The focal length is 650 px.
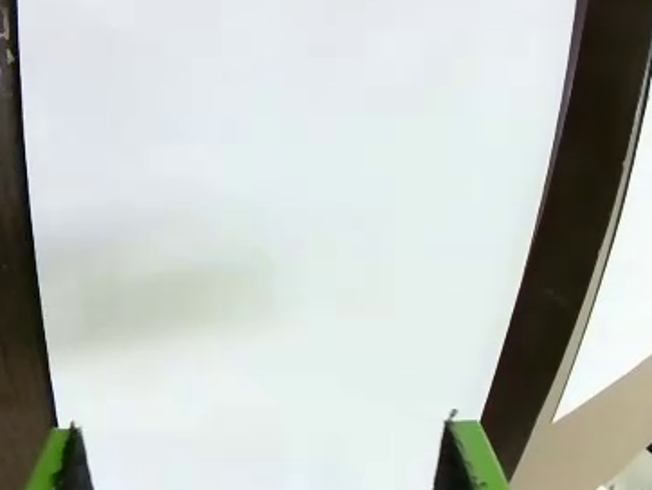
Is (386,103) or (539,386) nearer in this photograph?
(386,103)

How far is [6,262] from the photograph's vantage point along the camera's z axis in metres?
0.141

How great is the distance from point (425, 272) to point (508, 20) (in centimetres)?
9.8

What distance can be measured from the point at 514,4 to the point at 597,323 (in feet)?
0.828

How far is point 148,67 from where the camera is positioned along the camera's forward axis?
0.469 ft

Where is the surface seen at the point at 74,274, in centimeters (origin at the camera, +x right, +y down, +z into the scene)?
(-6.2, 0.7, 15.2)

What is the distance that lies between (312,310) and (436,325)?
2.88 inches

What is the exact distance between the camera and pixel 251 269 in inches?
7.43

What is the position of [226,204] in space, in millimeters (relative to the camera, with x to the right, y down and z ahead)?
(-27, -11, 173)

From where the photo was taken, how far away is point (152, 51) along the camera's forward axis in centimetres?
14.2

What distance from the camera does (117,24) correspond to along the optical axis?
0.134 m

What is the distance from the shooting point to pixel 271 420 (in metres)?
0.224

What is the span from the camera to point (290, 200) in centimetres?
18.7

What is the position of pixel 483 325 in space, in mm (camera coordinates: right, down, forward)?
(72, 36, 291)

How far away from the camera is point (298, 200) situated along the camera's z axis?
0.189 meters

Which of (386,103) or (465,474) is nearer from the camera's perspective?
(465,474)

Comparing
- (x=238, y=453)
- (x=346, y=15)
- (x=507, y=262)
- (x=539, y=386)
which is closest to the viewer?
(x=346, y=15)

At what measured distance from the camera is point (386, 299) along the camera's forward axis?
236mm

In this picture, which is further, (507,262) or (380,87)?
(507,262)

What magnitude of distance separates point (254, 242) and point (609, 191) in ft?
0.568

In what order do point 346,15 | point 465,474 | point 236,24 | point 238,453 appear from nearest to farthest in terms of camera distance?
point 465,474 < point 236,24 < point 346,15 < point 238,453

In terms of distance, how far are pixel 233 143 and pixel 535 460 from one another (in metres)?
0.374

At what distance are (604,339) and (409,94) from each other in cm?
29.9
